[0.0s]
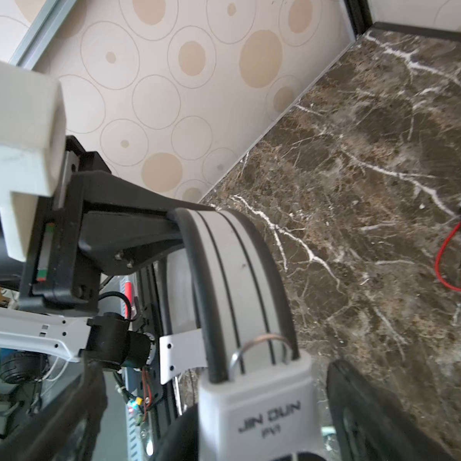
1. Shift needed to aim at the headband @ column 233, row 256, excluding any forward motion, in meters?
Right: 0.008 m; up: 0.030 m
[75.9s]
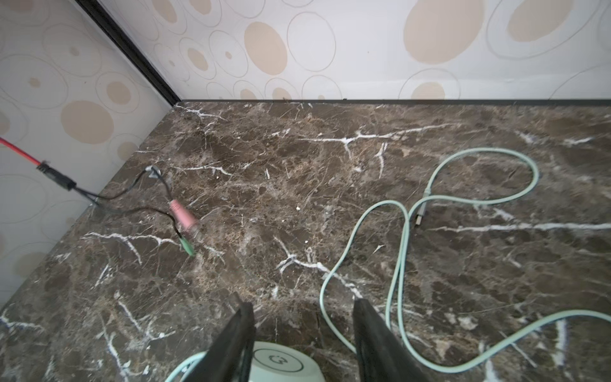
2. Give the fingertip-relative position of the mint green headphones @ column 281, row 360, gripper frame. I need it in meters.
Left: 0.021 m; down: 0.145 m; forward: 0.054 m
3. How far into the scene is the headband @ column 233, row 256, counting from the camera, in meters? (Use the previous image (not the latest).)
Around 0.105 m
